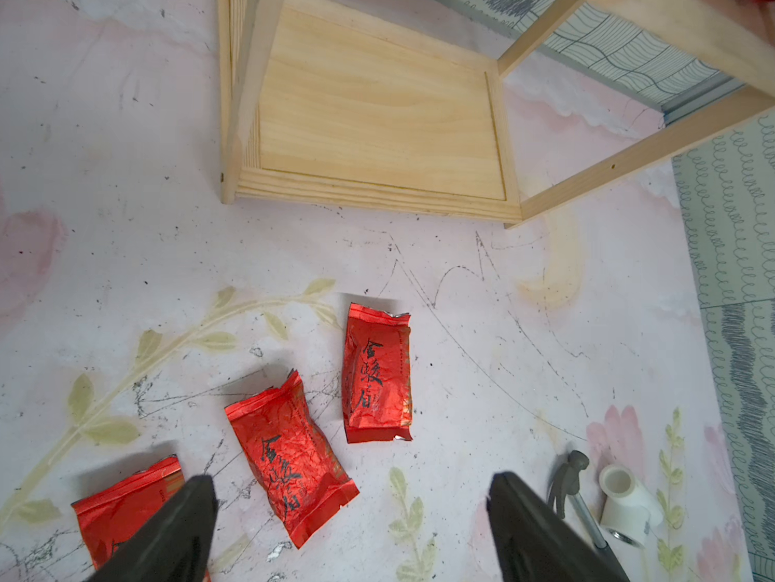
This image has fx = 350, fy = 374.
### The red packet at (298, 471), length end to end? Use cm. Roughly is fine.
Roughly 9cm.

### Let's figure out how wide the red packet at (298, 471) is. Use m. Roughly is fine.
I'd put it at 0.05m.

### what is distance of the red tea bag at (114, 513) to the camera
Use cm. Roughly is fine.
Roughly 20cm.

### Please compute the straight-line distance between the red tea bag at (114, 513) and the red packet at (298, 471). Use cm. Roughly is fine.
approx 11cm

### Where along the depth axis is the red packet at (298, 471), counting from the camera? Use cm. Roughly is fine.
The red packet at (298, 471) sits about 23cm away.

